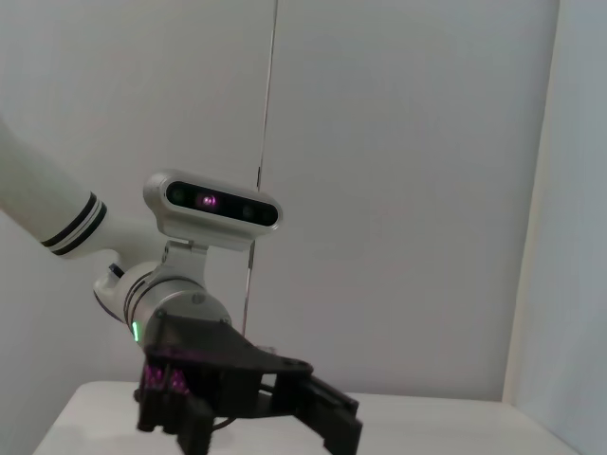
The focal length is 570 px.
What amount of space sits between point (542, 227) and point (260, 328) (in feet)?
1.330

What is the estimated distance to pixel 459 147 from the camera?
790 mm

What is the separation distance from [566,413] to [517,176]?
32.0cm

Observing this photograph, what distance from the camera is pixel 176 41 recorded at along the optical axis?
689mm

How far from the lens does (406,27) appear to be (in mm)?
749

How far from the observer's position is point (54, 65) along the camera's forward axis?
663mm

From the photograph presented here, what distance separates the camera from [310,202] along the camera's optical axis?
0.745 metres

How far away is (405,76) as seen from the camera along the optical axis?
2.489ft

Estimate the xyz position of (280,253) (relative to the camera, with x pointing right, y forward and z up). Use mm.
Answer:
(-38, 740, -32)

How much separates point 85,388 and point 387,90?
0.530m

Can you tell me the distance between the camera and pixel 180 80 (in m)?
0.696

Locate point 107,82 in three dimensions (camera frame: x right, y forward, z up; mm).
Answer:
(-237, 678, 171)

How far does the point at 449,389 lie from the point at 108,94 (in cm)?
60.2

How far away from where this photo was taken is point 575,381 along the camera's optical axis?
28.00 inches

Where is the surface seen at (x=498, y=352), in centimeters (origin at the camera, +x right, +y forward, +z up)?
(27.5, 84.4, -18.0)

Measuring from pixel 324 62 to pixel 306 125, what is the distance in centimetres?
8.3

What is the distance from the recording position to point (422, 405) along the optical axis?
775 mm

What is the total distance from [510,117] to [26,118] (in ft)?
2.032
